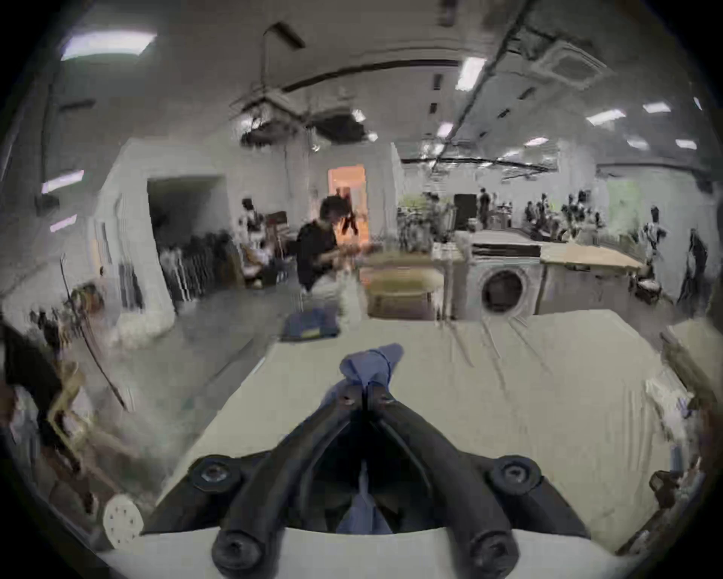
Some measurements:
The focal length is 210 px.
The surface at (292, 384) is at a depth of 76 centimeters.
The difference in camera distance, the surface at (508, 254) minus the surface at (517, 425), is 83 centimeters.
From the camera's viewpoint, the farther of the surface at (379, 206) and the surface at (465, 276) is the surface at (379, 206).
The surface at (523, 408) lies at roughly 48 centimeters from the camera.
